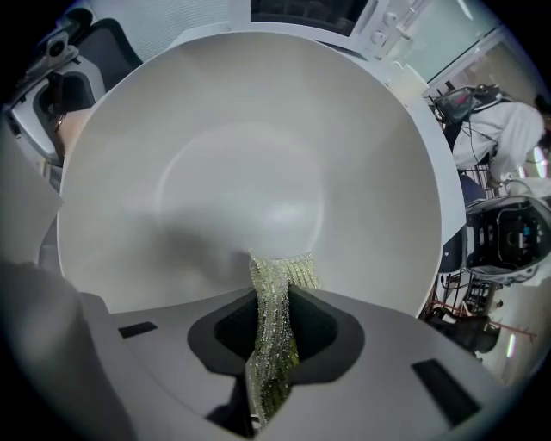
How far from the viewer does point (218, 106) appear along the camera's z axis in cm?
12.0

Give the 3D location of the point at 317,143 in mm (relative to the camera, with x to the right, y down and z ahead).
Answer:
(47, -93, 140)

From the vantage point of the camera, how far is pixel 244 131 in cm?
14.0

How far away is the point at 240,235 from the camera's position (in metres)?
0.134

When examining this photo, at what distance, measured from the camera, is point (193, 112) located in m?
0.112

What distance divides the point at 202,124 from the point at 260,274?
0.593 ft

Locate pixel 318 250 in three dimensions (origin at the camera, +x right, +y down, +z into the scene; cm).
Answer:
(4.6, 3.2, 14.0)

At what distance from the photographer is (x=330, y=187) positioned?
0.140 m

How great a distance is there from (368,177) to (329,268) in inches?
4.18

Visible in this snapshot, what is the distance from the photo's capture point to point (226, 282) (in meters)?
0.128

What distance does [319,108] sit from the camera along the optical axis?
115 millimetres

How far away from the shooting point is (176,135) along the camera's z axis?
11.7cm

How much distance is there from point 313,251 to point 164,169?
0.660ft

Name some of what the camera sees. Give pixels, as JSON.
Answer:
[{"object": "yellow-green mesh scrubber", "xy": [276, 332]}]

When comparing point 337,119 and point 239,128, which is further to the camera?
point 239,128

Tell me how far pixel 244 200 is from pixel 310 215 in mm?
75
